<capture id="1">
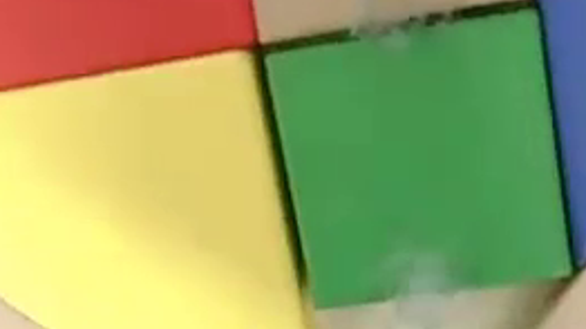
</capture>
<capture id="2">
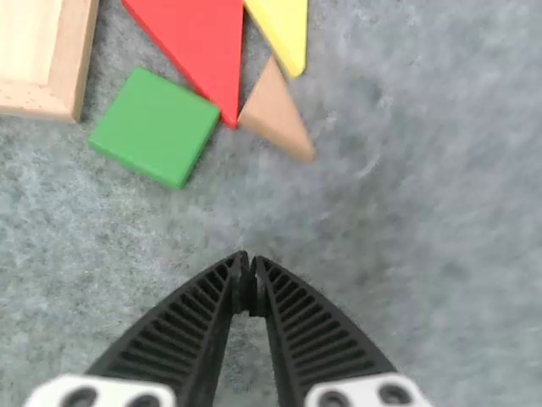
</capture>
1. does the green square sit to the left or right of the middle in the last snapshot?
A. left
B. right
A
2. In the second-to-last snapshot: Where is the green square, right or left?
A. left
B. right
B
